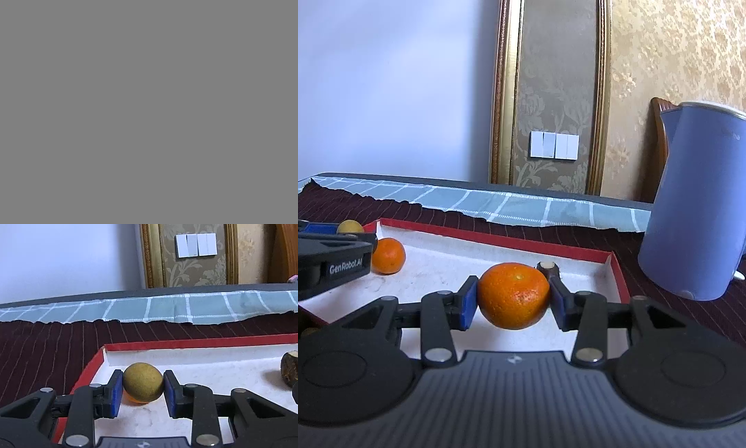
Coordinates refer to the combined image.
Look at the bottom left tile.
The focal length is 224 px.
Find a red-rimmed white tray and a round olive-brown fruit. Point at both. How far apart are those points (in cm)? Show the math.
Red-rimmed white tray: at (204, 345), depth ≈ 27.8 cm
Round olive-brown fruit: at (143, 381), depth ≈ 13.7 cm
Offset in the image plane ≈ 8.0 cm
Depth offset = 27.8 - 13.7 = 14.1 cm
Distance = √(offset in the image plane² + depth offset²) = √(8.0² + 14.1²) = 16.2 cm
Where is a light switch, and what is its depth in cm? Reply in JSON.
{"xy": [195, 245], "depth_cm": 81.0}
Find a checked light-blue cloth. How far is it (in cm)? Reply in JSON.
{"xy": [175, 308], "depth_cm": 47.7}
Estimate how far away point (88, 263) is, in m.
0.86
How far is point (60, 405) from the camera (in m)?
0.09
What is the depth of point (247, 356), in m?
0.27
